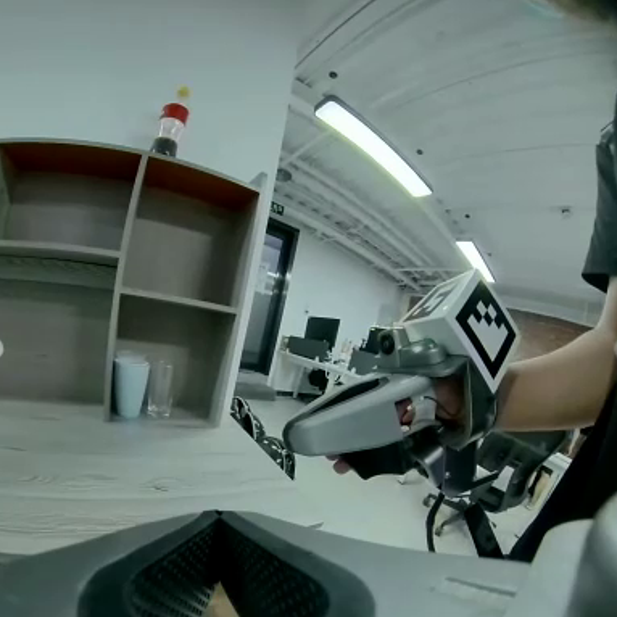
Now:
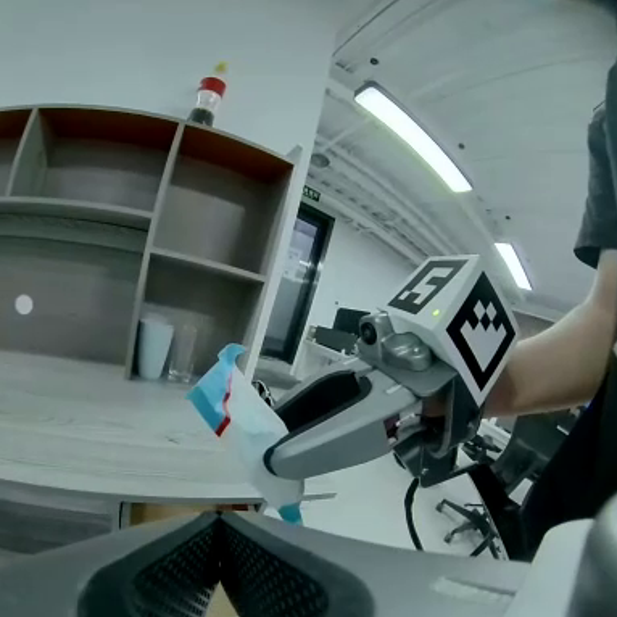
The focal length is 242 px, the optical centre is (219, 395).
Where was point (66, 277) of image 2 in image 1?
[36, 319]
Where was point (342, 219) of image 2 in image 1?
[306, 230]
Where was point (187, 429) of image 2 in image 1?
[174, 473]
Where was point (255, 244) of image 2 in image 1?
[224, 275]
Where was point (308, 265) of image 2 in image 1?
[276, 276]
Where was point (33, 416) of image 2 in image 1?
[16, 476]
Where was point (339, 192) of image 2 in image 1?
[302, 204]
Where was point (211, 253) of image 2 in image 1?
[182, 288]
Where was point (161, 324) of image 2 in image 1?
[137, 363]
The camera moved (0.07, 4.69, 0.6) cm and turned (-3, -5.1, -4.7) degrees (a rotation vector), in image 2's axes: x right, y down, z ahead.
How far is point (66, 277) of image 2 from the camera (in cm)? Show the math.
Match in image 1: (36, 319)
Lens distortion: too large to triangulate
Depth by eye: about 50.5 cm
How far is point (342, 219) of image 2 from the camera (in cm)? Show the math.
Match in image 1: (306, 230)
Lens distortion: too large to triangulate
Depth by eye: about 305.7 cm
